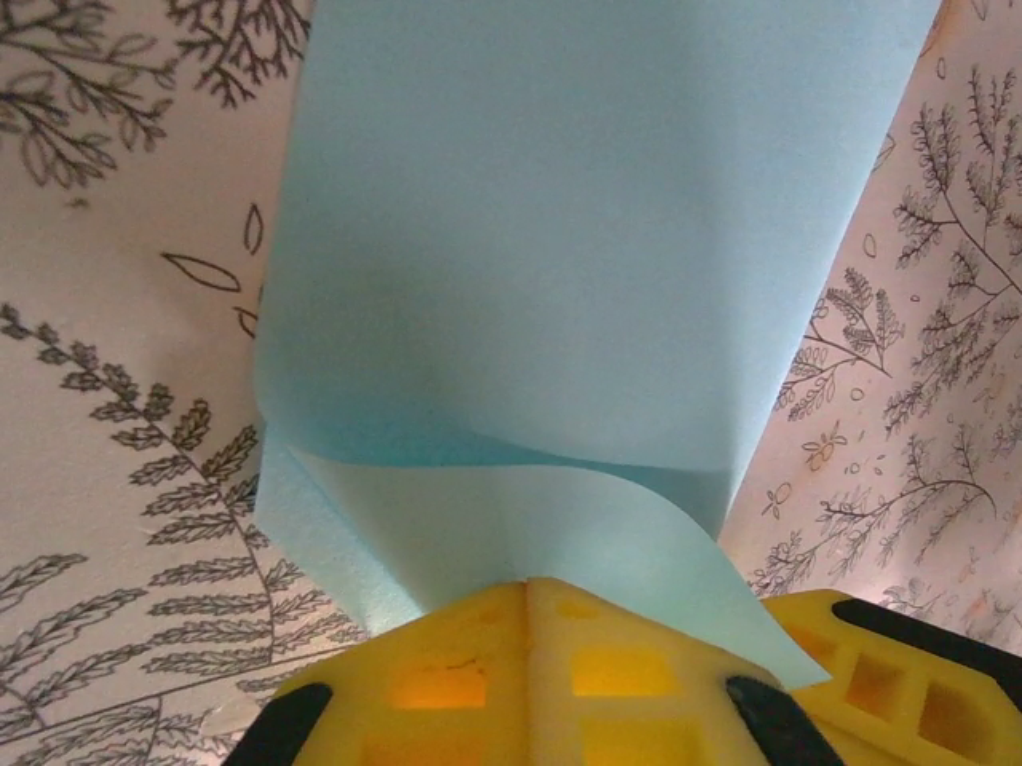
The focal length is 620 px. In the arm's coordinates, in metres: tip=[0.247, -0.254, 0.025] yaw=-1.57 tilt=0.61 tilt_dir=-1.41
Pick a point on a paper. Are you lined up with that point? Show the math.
Paper: at (590, 241)
Going straight down, the gripper lands at: (503, 587)
Gap right in the picture ≈ 0.016 m
Gap up in the picture ≈ 0.053 m
Picture right, in the arm's axes = (cos(yaw), sin(yaw)) = (cos(-1.57), sin(-1.57)) = (0.001, -1.000)
Picture up, in the arm's axes = (-sin(yaw), cos(yaw)) = (1.000, 0.001)
Move = gap right · picture right + gap up · picture up = 0.016 · (0.001, -1.000) + 0.053 · (1.000, 0.001) = (0.053, -0.016) m
Target = tip + move = (0.247, -0.254) + (0.053, -0.016) = (0.300, -0.270) m
Distance to move = √(0.053² + (-0.016)²) = 0.055 m
Lined up (within 0.02 m)? 0.055 ≥ 0.02, so no
